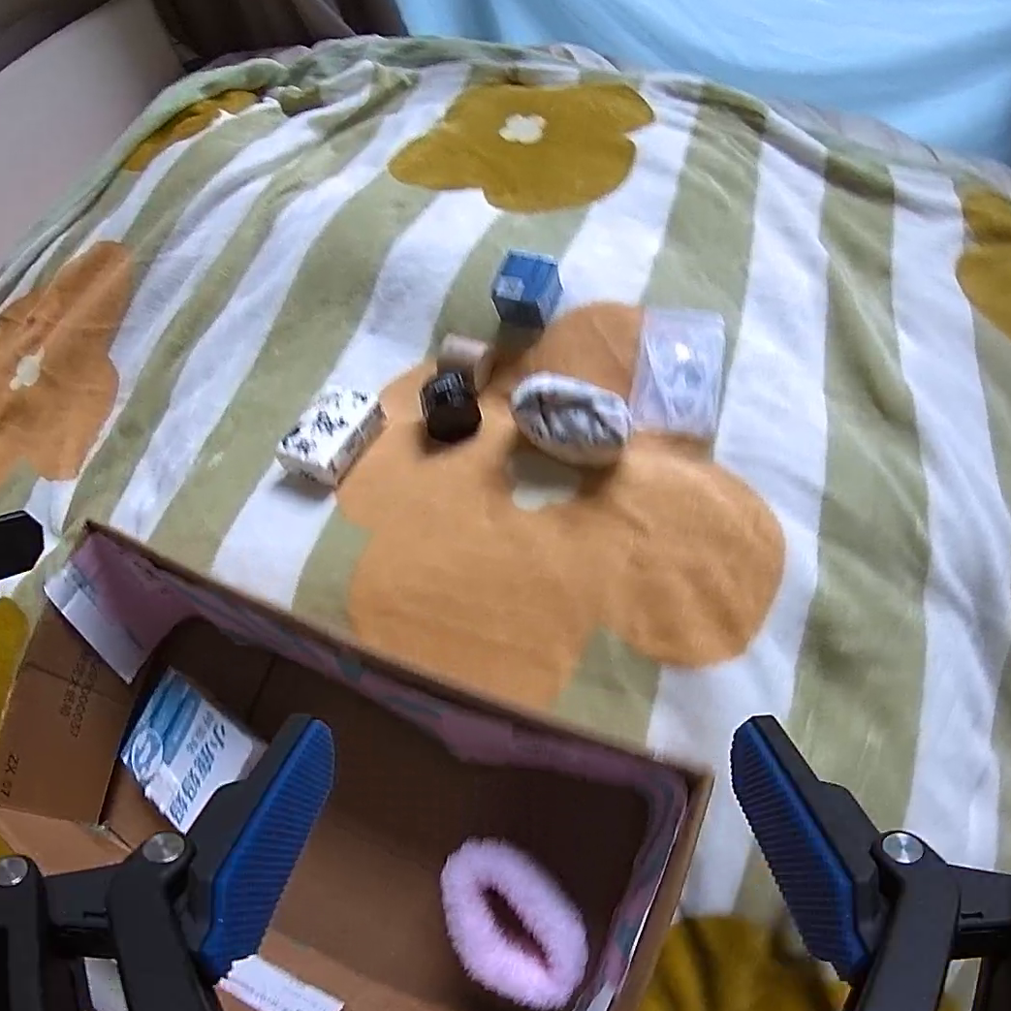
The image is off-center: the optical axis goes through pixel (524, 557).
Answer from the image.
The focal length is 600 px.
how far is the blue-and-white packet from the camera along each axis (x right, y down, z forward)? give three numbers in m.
(-0.184, 0.103, 0.261)
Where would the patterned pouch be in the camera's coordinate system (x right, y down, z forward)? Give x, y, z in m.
(0.024, -0.083, 0.313)
